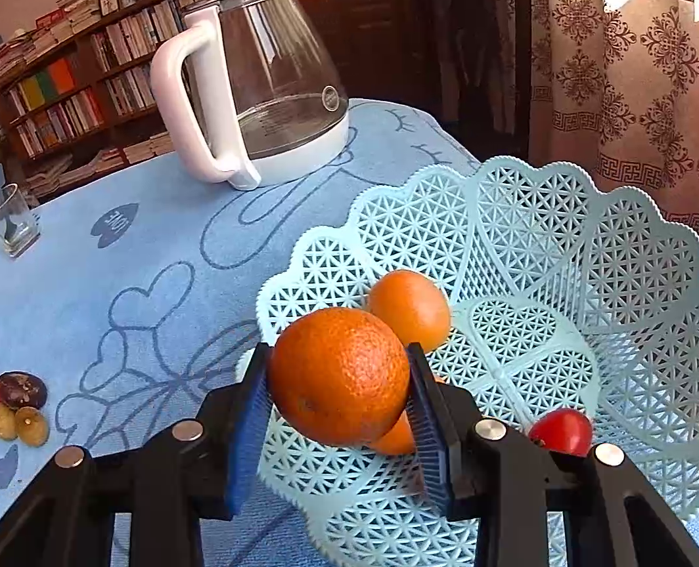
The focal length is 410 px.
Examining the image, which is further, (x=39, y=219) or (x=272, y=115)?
(x=39, y=219)

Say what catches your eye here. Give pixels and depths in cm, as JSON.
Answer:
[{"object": "pale blue lattice basket", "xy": [636, 295], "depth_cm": 16.8}, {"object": "orange", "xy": [340, 375], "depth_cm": 9.7}, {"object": "small red tomato", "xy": [560, 431], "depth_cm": 13.2}]

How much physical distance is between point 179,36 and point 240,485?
311 millimetres

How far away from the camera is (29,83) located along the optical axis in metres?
1.518

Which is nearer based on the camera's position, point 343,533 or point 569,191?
point 343,533

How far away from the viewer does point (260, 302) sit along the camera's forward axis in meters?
0.181

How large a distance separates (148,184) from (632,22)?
0.810 m

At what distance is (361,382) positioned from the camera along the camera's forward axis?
9.7 cm

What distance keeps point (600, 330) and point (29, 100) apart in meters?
2.626

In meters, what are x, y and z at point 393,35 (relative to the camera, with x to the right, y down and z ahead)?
(0.217, -1.149, 1.623)

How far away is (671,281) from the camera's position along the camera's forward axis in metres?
0.149

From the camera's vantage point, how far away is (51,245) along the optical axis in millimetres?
379

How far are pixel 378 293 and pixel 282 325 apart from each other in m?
0.048

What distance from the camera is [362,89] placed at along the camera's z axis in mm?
1806

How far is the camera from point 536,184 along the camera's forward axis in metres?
0.206

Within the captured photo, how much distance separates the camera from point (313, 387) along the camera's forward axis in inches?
3.84

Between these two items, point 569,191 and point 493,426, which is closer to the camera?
point 493,426

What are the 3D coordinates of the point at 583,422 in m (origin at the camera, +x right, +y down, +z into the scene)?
(0.092, 0.056, 0.133)
